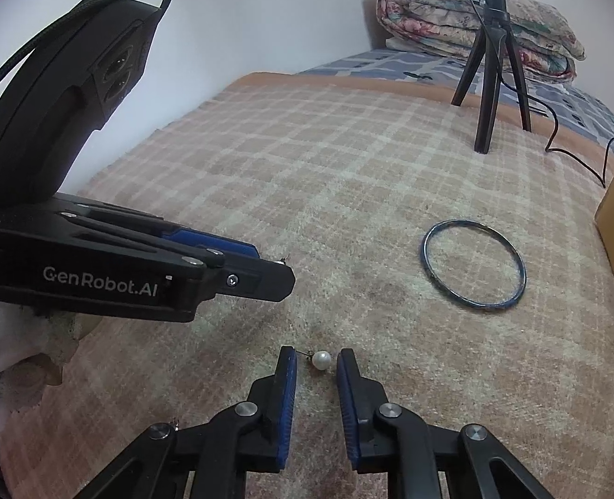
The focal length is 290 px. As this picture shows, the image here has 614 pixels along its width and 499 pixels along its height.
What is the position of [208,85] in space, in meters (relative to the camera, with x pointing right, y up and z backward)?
(-0.196, 0.334, -0.482)

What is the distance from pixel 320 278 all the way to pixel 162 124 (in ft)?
1.531

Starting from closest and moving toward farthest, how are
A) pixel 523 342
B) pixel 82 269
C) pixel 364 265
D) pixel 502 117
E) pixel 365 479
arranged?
pixel 82 269 < pixel 365 479 < pixel 523 342 < pixel 364 265 < pixel 502 117

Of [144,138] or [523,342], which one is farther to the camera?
[144,138]

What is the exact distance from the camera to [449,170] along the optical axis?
0.215 meters

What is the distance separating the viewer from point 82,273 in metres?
0.054

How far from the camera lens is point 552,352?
99 millimetres

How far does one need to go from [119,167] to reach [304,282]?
1.213 ft

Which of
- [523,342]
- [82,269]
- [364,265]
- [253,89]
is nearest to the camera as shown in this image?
[82,269]

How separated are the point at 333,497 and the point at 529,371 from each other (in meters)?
0.108

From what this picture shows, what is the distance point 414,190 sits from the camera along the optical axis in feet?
0.654

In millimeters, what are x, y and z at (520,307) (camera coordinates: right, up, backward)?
(117, -28, -122)

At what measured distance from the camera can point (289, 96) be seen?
0.405 m

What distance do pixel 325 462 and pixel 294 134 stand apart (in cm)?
29.5

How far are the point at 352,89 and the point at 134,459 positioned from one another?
472 millimetres

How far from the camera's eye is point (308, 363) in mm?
125

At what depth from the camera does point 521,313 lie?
12.0 cm

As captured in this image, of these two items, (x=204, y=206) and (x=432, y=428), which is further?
(x=204, y=206)

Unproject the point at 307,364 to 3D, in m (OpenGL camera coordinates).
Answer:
(0.000, -0.053, -0.125)

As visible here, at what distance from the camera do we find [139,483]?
0.120 feet

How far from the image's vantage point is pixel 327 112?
33.1cm

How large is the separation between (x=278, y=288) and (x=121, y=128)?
0.448 m

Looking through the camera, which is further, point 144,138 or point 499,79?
point 144,138
